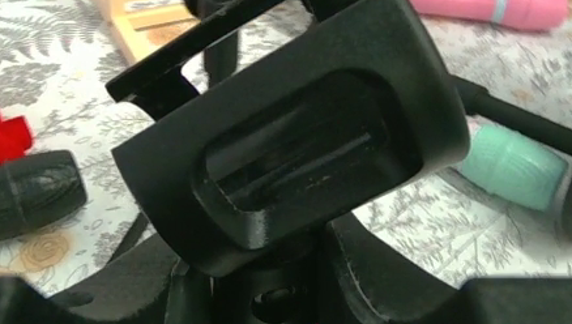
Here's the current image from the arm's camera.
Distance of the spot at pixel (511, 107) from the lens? It's roughly 391 mm from the lens.
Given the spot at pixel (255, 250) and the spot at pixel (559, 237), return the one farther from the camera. The spot at pixel (559, 237) is the farther one.
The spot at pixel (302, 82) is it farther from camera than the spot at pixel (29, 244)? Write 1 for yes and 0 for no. 0
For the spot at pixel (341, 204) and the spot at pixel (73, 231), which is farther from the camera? The spot at pixel (73, 231) is further.
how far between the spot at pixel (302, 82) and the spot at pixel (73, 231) They're about 303 mm apart.
